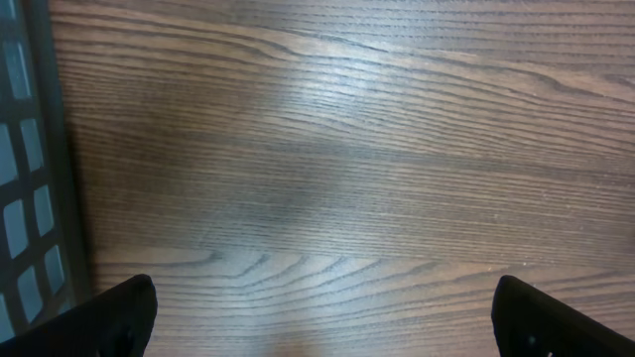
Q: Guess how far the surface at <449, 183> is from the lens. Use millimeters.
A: 255 millimeters
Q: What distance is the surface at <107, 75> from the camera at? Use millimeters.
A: 209 millimeters
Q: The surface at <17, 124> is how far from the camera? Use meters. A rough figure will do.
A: 0.17 meters
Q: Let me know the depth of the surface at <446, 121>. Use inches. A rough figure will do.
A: 9 inches
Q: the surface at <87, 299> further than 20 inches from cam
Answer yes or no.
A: no
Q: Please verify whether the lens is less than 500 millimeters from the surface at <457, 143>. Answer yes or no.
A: yes
